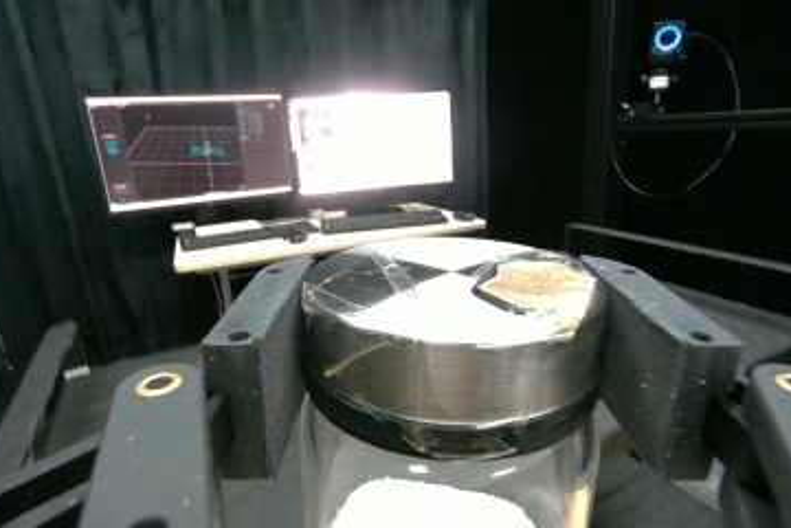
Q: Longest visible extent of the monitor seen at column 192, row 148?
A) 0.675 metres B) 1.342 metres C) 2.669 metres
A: A
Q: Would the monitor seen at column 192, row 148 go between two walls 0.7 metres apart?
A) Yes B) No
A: A
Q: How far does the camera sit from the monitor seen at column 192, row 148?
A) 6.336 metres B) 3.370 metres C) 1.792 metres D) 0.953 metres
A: C
